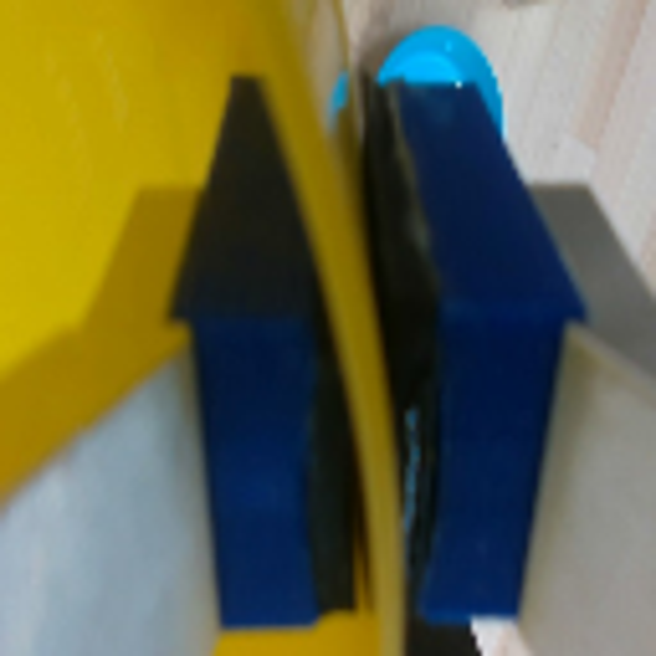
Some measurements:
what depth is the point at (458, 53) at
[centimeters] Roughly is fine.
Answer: About 51 centimeters
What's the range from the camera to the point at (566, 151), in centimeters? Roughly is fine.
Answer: About 55 centimeters
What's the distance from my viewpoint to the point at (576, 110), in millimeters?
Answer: About 539 millimeters
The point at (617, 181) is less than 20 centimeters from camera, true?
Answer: No
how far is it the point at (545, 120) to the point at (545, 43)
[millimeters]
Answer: About 46 millimeters
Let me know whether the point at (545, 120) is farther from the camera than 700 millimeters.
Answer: No
